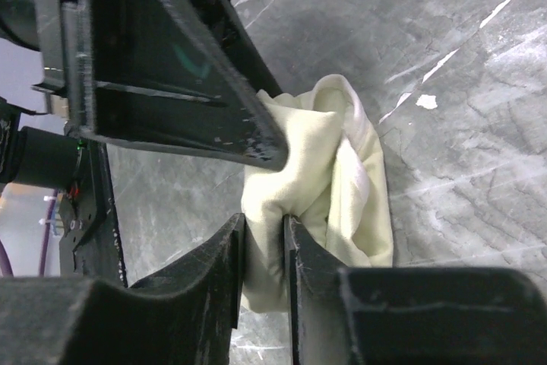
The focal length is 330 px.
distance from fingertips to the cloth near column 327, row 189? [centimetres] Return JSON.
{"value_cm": 3.1}
